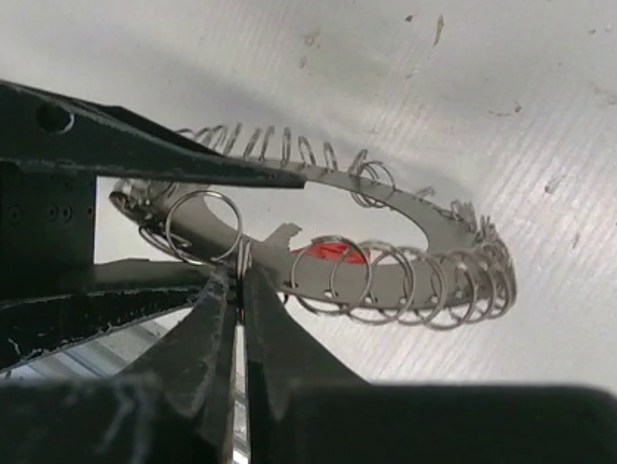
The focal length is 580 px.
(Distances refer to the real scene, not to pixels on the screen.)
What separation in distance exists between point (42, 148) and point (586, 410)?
13.4 centimetres

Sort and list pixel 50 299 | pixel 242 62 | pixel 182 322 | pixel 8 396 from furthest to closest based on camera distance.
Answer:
pixel 242 62
pixel 50 299
pixel 182 322
pixel 8 396

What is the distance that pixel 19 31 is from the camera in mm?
361

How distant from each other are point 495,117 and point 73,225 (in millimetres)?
217

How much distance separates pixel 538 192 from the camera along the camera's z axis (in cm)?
30.4

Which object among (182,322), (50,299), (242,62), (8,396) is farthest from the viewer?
(242,62)

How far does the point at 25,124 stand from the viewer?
0.436 ft

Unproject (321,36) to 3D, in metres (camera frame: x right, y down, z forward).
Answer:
(0.007, -0.108, 0.316)

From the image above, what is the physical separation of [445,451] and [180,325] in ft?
0.247

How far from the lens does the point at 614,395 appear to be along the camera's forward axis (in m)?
0.313

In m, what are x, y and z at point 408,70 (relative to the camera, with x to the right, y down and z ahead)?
(0.052, -0.086, 0.308)

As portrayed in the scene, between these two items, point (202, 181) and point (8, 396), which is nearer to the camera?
point (8, 396)

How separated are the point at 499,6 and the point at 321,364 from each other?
0.262 meters

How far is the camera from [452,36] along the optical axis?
301 mm

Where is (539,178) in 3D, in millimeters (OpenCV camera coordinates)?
(116, -28, 303)

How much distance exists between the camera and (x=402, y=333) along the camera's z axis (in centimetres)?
33.4

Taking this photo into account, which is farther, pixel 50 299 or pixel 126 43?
pixel 126 43

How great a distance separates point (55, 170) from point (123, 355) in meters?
0.274

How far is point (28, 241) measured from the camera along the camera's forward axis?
16.4 centimetres

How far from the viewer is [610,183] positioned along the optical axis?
0.970ft

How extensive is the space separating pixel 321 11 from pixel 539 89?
12.0 centimetres

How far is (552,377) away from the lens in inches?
12.54

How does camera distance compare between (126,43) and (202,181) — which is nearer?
(202,181)
